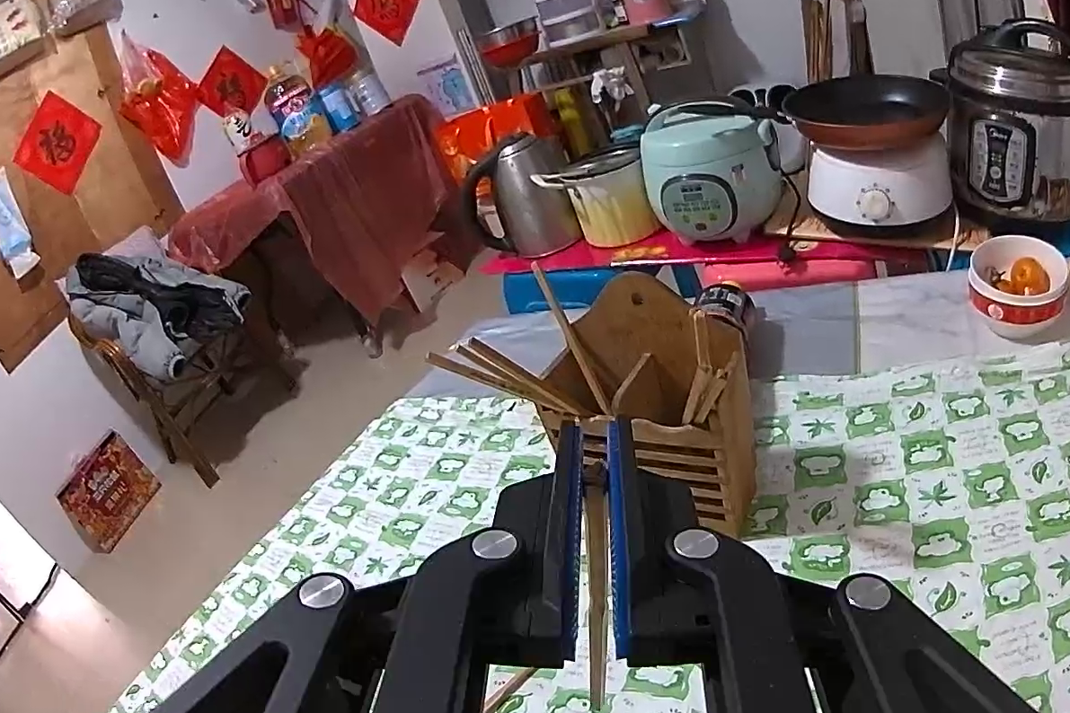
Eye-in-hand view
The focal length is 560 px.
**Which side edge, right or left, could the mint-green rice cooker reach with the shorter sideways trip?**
Right

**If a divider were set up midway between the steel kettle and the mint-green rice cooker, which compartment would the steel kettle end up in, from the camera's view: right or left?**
Left

